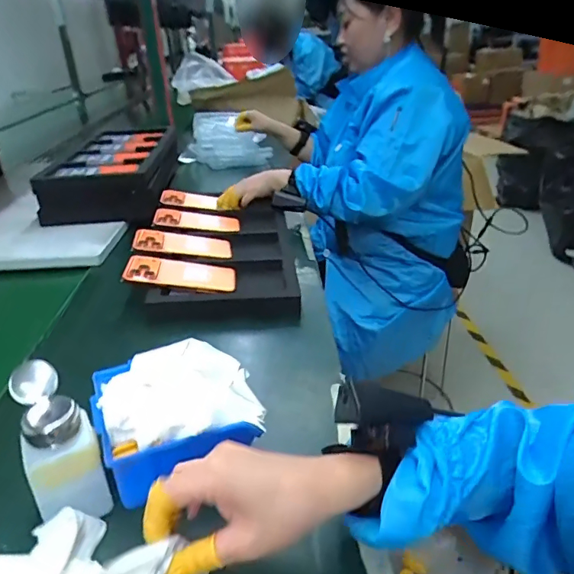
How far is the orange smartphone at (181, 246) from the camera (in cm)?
80.0
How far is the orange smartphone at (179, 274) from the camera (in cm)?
71.4
